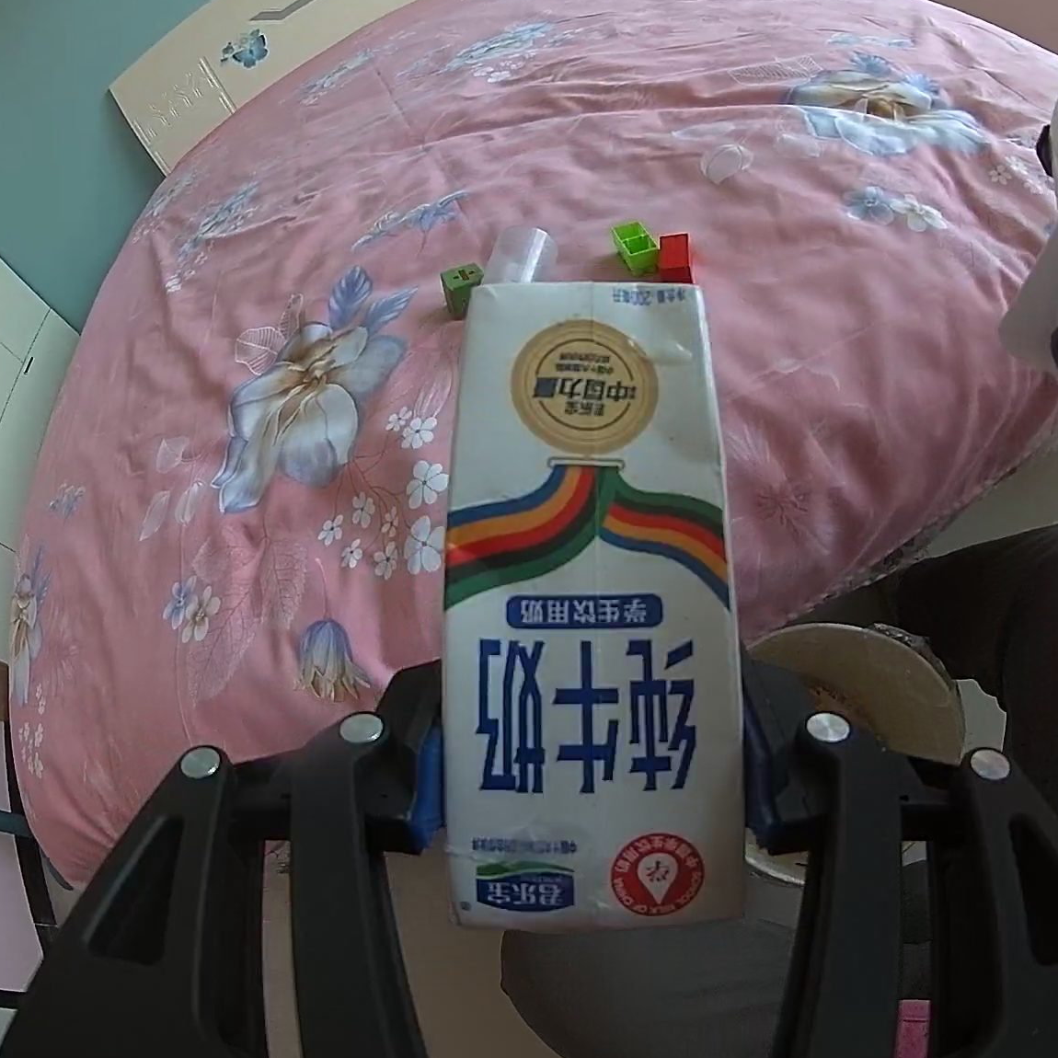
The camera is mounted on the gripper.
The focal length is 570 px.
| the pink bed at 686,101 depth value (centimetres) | 49.4 |
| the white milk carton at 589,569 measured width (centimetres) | 4.6 |
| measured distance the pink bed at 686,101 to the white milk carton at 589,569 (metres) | 0.588 |
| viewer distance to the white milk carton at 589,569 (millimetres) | 89 |
